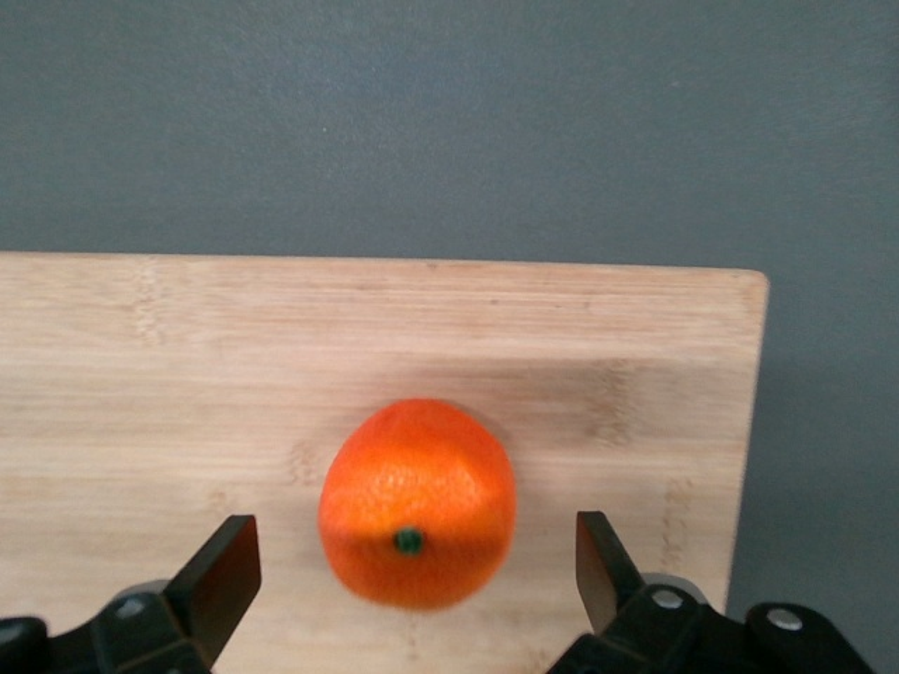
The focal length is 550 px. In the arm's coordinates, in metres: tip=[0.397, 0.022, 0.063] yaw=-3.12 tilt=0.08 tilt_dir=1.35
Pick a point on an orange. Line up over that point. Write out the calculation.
Orange: pixel (417, 492)
Where the gripper would land: (421, 534)
Gap right in the picture ≈ -0.001 m
Gap up in the picture ≈ 0.015 m
Picture right, in the arm's axes = (cos(yaw), sin(yaw)) = (cos(-3.12), sin(-3.12)) = (-1.000, -0.022)
Picture up, in the arm's axes = (-sin(yaw), cos(yaw)) = (0.022, -1.000)
Move = gap right × picture right + gap up × picture up = -0.001 × (-1.000, -0.022) + 0.015 × (0.022, -1.000) = (0.001, -0.015) m
Target = tip + move = (0.397, 0.022) + (0.001, -0.015) = (0.398, 0.007) m
Distance to move = √(0.001² + (-0.015)²) = 0.015 m
Lined up to begin with (within 0.02 m)? 0.015 < 0.02, so yes
